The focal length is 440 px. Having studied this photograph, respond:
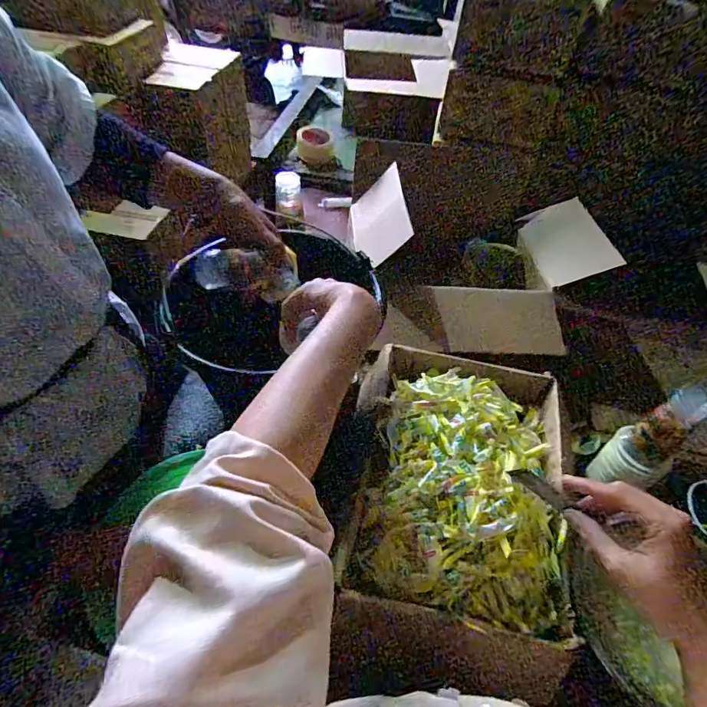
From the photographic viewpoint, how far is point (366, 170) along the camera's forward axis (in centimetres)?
87.9

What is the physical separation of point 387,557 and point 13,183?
1.569ft

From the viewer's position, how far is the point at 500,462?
1.620 feet

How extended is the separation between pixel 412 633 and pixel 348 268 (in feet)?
1.443

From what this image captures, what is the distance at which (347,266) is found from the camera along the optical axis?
0.617m

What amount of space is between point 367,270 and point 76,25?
5.536 feet

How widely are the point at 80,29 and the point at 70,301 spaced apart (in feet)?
5.598

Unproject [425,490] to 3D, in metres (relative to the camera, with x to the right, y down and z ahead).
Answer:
(0.078, 0.149, 0.480)

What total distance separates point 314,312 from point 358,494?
22.0 centimetres

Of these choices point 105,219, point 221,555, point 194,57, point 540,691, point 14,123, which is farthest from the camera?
point 194,57

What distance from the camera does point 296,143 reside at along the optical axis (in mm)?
1176

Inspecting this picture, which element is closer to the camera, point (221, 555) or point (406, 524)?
point (221, 555)

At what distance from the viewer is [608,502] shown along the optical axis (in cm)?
33.8

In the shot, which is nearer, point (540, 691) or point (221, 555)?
point (221, 555)

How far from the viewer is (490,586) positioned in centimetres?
44.5

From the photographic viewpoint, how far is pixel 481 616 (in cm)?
43.5

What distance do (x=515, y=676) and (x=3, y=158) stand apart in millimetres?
634

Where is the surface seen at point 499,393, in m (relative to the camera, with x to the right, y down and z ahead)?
(0.202, 0.056, 0.609)

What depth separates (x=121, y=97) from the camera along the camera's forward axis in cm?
157.0

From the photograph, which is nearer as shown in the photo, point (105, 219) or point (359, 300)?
point (359, 300)

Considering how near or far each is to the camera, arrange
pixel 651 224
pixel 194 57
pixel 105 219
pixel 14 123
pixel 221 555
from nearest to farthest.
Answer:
pixel 221 555 < pixel 14 123 < pixel 105 219 < pixel 651 224 < pixel 194 57

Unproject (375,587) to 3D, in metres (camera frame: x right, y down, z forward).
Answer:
(0.022, 0.236, 0.442)

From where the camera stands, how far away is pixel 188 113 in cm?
173.8
